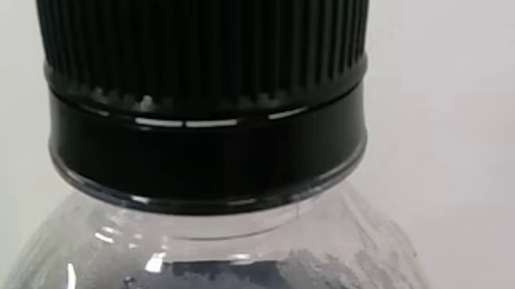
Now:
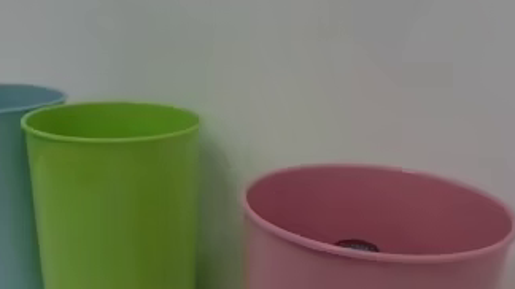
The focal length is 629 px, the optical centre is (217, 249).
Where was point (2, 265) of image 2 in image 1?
out of view
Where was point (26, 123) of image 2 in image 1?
out of view
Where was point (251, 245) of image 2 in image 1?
out of view
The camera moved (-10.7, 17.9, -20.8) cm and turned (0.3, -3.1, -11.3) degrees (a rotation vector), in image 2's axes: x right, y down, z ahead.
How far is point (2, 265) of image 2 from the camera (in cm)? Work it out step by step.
In image 1: out of view, so can't triangulate
Depth ≈ 65.8 cm
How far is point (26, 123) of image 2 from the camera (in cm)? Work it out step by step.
In image 1: out of view, so can't triangulate
Depth ≈ 56.6 cm
